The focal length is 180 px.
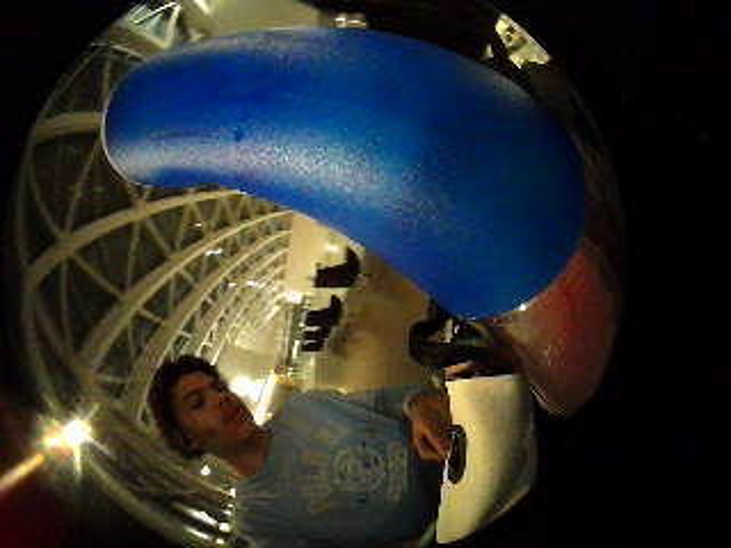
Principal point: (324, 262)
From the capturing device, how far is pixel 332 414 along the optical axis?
1.200 feet

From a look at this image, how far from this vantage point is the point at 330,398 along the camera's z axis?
428mm

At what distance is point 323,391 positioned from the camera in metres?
0.469

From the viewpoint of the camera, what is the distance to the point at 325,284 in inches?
139.63
